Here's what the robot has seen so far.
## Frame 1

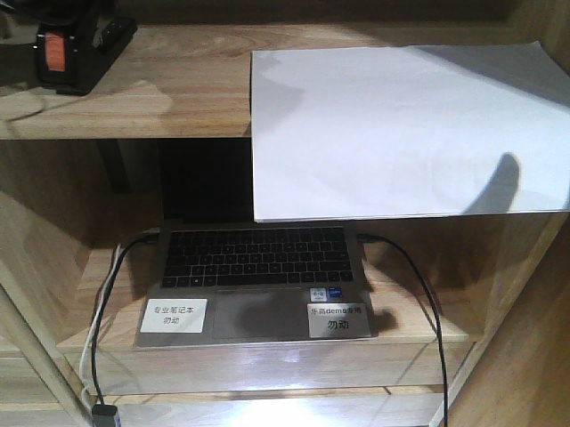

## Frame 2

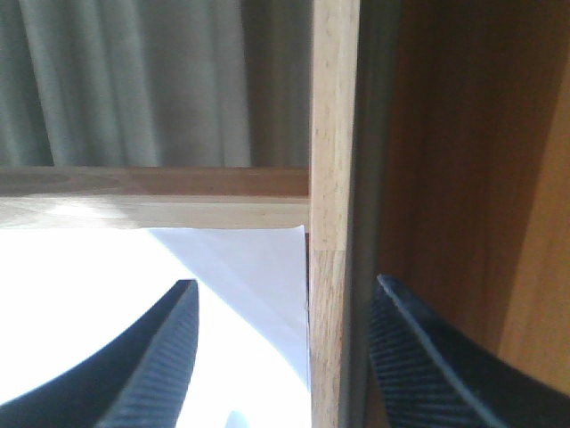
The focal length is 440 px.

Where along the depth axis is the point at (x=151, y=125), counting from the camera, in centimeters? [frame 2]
59.2cm
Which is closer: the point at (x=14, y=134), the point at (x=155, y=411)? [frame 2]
The point at (x=155, y=411)
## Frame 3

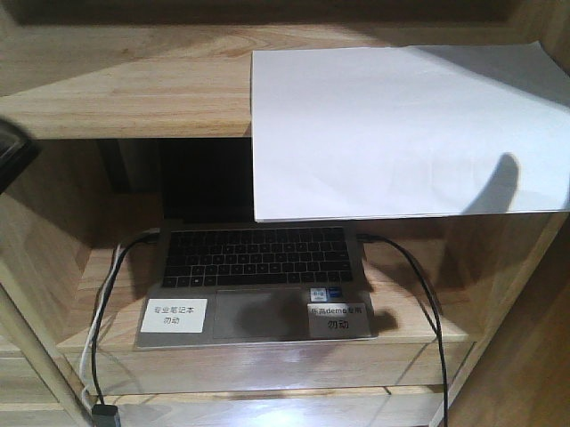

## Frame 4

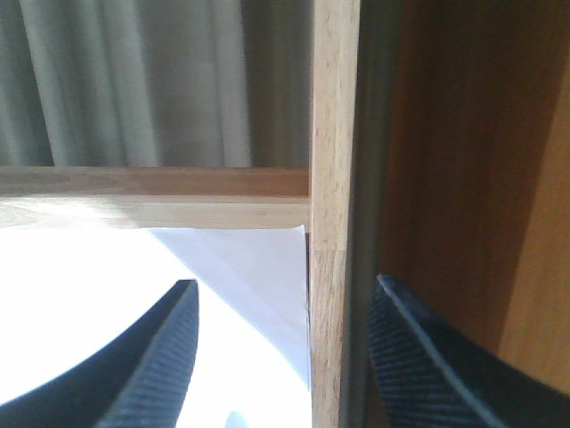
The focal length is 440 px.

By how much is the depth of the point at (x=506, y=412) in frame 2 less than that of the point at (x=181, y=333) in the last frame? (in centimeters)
4.0cm
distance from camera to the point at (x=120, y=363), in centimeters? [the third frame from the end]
7.9cm
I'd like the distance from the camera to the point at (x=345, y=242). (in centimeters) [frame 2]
18.7cm
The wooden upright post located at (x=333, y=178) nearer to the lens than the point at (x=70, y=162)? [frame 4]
Yes
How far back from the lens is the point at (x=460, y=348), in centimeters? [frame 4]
8.4cm
